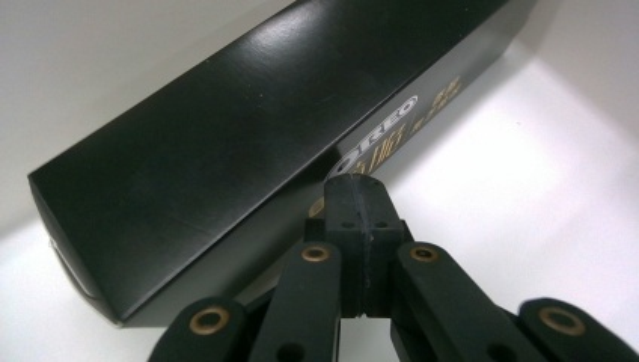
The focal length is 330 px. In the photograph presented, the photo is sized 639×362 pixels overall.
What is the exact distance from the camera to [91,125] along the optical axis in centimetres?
13.0

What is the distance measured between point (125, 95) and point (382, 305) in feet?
0.408

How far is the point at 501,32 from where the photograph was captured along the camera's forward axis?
0.131m

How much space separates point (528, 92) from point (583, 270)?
0.085 meters

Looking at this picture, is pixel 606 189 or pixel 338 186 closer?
pixel 338 186

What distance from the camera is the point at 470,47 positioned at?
109 mm

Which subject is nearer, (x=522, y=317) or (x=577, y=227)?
(x=522, y=317)

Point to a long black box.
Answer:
(226, 165)

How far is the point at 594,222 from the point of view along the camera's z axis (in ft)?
0.447

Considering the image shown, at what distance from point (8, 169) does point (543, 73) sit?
0.237 meters

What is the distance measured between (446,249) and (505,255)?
0.078 feet

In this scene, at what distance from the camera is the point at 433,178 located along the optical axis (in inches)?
5.69

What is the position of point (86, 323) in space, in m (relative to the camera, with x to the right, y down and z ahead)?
(-0.088, 0.054, 0.122)

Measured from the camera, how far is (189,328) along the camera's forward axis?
2.16 inches

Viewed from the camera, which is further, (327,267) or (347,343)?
(347,343)

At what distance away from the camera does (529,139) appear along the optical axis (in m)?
0.151

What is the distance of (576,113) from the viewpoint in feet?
0.509

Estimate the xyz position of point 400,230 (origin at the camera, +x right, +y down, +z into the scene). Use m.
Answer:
(0.019, 0.012, 0.078)
